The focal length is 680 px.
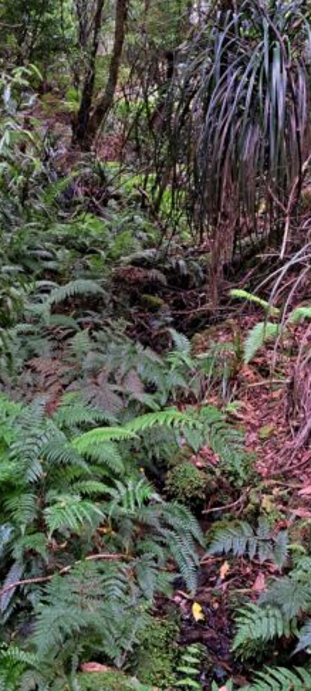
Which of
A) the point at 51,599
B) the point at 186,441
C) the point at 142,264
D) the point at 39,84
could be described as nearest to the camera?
the point at 51,599

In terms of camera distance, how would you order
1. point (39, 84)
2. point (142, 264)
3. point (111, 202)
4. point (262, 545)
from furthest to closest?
point (39, 84) > point (111, 202) > point (142, 264) > point (262, 545)

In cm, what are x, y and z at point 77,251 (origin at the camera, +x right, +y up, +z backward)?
(-51, 61, -434)

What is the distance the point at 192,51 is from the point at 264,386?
192 cm

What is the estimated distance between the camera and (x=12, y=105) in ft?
8.26

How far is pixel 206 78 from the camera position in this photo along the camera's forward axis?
3.34m

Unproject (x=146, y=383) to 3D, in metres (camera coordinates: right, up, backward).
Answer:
(-0.04, -0.17, -3.15)

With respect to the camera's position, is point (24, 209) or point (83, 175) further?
point (83, 175)

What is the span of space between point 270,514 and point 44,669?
103 centimetres

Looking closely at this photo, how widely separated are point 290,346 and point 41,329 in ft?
4.05

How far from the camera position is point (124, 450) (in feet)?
8.95

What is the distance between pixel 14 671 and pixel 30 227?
2882mm

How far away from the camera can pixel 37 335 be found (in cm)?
335

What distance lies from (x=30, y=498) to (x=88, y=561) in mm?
269

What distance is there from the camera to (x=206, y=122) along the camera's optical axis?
3188 millimetres

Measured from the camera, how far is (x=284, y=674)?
6.00ft

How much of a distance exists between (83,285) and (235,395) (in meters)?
1.00

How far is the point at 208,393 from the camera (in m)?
3.27

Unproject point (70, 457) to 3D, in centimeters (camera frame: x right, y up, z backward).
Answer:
(-29, -38, -236)

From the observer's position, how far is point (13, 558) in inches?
88.8

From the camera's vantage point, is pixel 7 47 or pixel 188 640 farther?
pixel 7 47

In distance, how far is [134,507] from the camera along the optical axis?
241cm

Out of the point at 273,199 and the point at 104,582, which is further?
the point at 273,199
